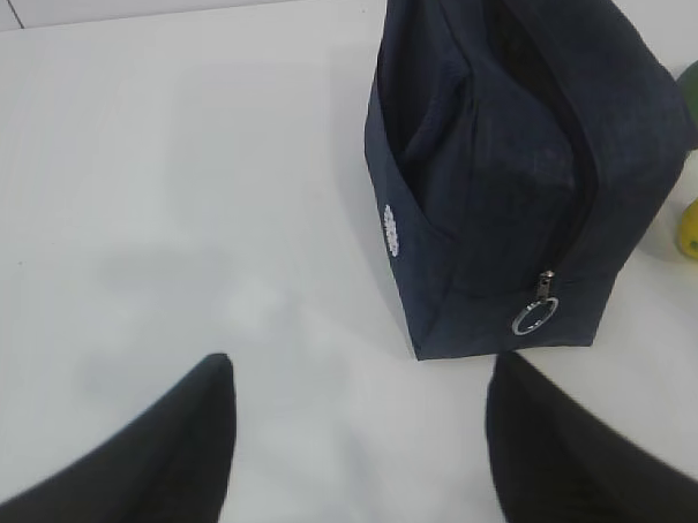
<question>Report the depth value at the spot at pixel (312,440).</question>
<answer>Approximately 34.4cm.</answer>
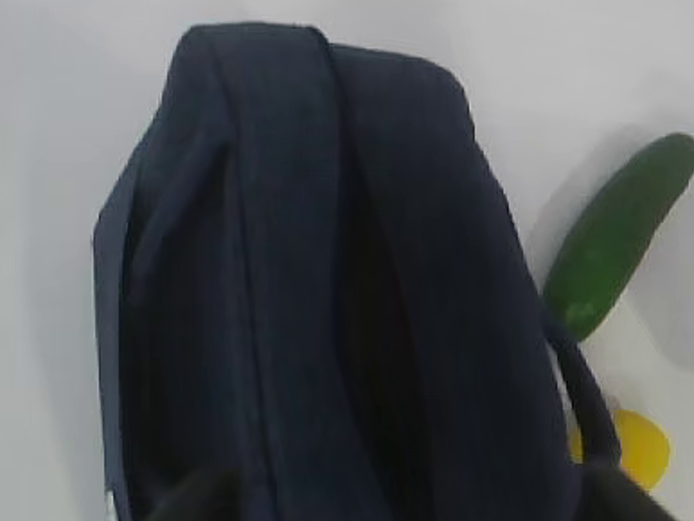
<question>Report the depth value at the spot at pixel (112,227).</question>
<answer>Approximately 35.9cm.</answer>
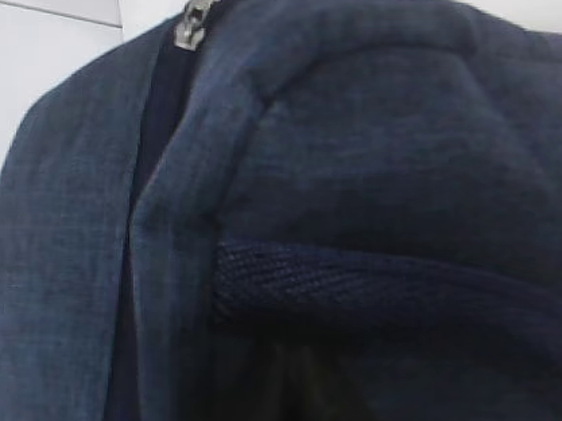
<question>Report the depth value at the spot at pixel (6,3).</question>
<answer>Approximately 47.9cm.</answer>
